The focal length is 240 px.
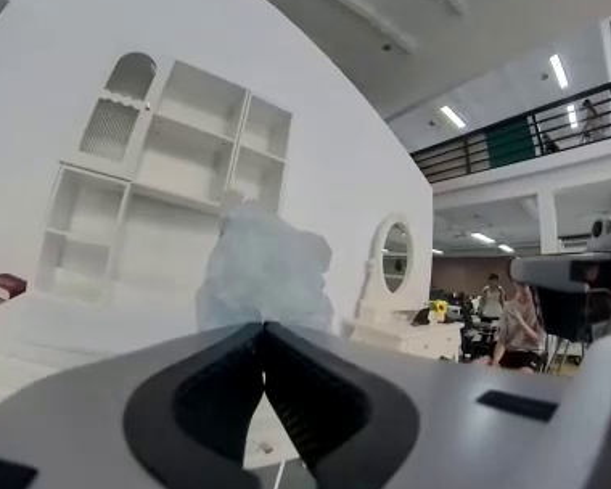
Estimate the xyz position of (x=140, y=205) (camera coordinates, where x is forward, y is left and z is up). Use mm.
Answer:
(992, 794, 175)

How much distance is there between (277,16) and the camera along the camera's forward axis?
145.1 cm

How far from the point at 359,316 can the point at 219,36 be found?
7.273 ft

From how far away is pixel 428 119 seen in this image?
17.913 ft

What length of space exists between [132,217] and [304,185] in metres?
1.02

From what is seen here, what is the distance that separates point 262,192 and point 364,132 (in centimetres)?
112.3

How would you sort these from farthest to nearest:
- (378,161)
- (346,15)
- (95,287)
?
(346,15), (378,161), (95,287)

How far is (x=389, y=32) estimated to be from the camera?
12.558 feet

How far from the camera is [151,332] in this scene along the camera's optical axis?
2.271 feet

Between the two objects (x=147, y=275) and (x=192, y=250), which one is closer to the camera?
(x=147, y=275)

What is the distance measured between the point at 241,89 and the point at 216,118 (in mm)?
243

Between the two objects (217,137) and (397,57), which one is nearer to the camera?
(217,137)

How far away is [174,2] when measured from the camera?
978 mm

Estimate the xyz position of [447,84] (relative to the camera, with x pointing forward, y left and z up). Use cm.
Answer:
(404.2, -301.4, 305.5)

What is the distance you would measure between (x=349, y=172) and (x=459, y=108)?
17.187ft

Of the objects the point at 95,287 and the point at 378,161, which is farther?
the point at 378,161

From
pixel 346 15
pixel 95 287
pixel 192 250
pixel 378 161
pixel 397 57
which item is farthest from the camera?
pixel 397 57

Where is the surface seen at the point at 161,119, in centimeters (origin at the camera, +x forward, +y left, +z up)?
(83.3, 61.0, 53.2)

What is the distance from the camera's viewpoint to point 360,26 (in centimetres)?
372.9

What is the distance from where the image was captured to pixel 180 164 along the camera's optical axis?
107.8 centimetres

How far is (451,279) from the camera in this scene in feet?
23.56

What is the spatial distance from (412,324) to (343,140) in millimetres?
1441

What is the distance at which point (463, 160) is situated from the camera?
13.096ft
